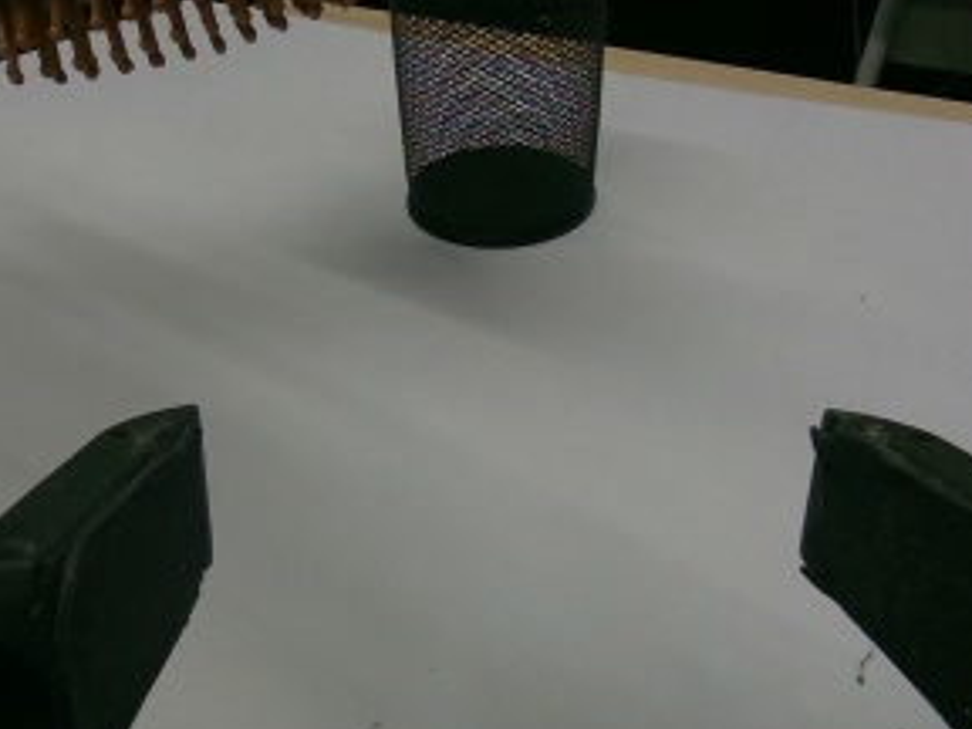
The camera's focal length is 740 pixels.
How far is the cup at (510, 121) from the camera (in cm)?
28.7
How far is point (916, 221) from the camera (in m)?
0.294
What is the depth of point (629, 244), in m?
0.295
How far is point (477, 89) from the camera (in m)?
0.258
